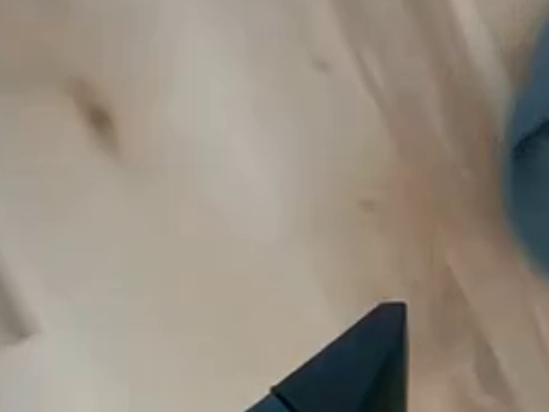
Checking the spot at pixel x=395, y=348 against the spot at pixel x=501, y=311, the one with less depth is the spot at pixel x=395, y=348.
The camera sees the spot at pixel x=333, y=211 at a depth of 24 cm.
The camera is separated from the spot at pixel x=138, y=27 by 25 cm.
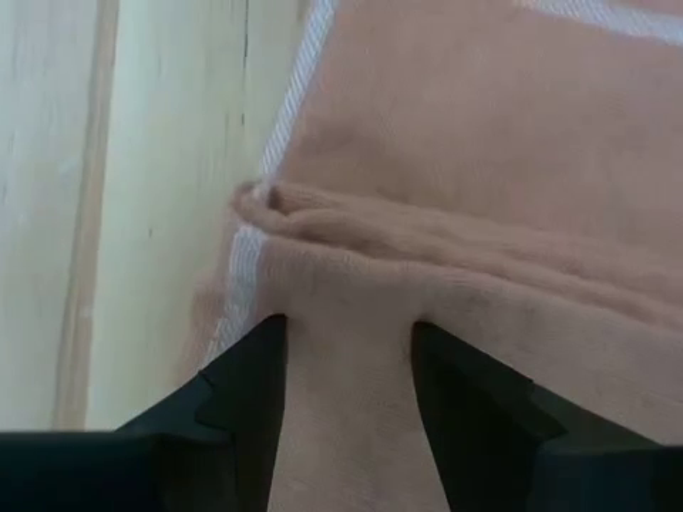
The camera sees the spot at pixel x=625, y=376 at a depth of 12 cm.
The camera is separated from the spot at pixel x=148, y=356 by 12 cm.
